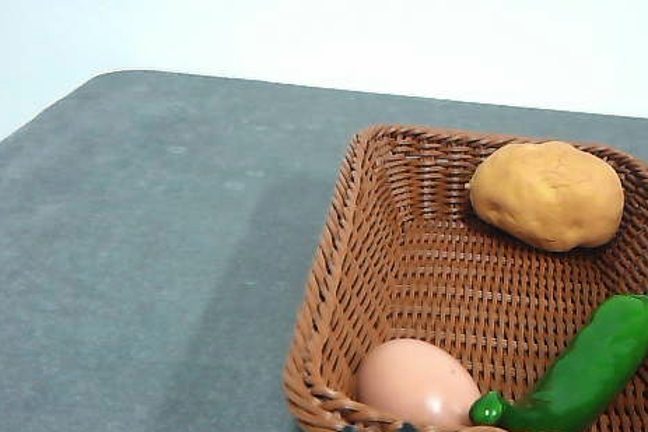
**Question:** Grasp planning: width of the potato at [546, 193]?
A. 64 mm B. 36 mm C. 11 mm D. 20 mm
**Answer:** A. 64 mm

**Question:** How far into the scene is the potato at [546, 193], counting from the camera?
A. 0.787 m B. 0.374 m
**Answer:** B. 0.374 m

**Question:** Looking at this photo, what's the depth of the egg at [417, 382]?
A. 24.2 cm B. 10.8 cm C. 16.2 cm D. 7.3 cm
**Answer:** A. 24.2 cm

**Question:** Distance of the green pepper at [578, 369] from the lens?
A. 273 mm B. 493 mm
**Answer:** A. 273 mm

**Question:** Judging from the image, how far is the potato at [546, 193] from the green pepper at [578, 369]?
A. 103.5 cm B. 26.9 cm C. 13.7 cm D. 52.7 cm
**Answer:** C. 13.7 cm

